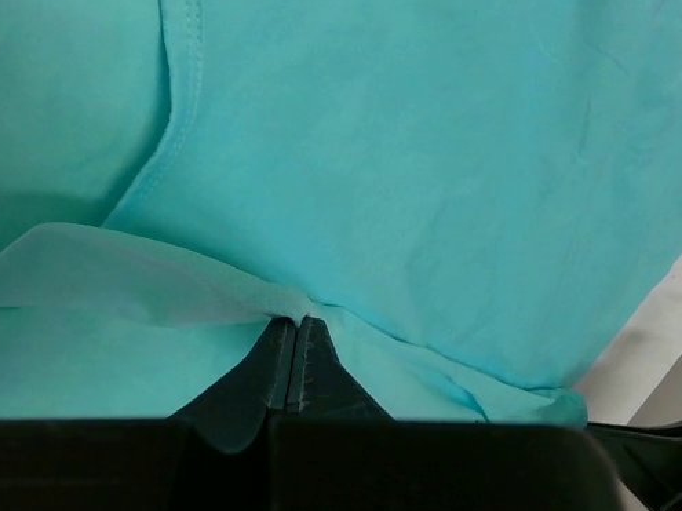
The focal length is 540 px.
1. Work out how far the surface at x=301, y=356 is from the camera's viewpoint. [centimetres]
roughly 11.0cm
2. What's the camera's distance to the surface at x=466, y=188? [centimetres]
roughly 31.9cm
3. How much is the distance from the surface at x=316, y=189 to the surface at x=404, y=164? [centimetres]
roughly 5.3cm
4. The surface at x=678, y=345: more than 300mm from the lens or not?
yes
